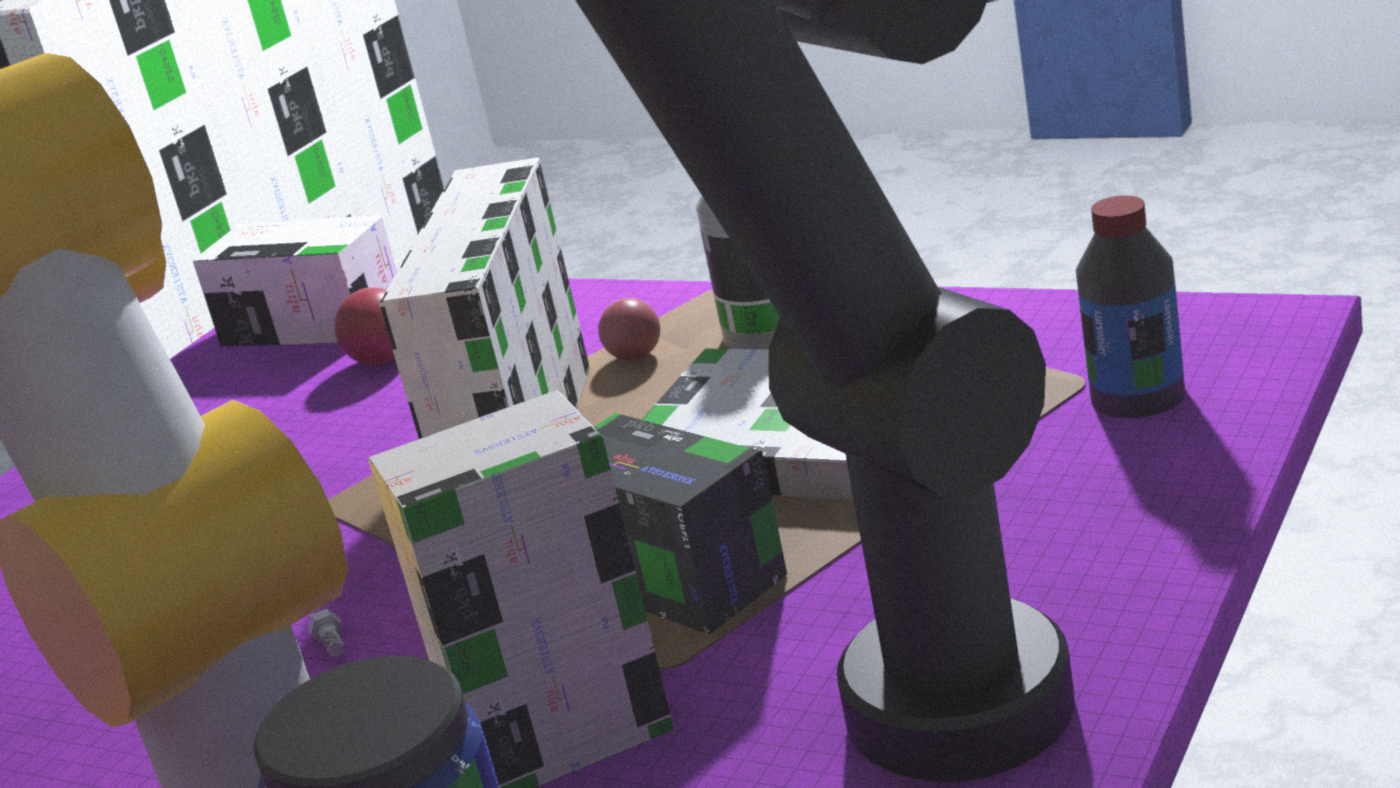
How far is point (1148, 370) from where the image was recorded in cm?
111.5

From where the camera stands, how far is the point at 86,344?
791mm

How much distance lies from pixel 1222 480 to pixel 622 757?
1.193ft

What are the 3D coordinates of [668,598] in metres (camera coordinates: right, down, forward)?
(-0.016, 0.107, 1.018)

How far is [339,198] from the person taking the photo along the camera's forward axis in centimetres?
264.4

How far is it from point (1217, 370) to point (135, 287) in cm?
62.3

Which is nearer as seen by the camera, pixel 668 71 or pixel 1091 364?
pixel 668 71

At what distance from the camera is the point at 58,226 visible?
787 mm

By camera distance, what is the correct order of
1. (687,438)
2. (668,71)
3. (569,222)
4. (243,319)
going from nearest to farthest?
1. (668,71)
2. (687,438)
3. (243,319)
4. (569,222)

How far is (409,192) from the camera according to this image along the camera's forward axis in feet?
9.114

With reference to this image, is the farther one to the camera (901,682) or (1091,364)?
(1091,364)

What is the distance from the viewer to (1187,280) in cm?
301.6

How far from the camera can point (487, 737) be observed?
901mm

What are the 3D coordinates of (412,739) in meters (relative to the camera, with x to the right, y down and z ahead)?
(-0.105, 0.126, 0.712)

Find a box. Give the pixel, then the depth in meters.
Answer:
(527, 586), 0.882 meters

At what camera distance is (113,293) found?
0.806 m

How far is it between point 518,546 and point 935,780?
8.40 inches

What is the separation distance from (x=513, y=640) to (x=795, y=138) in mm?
291
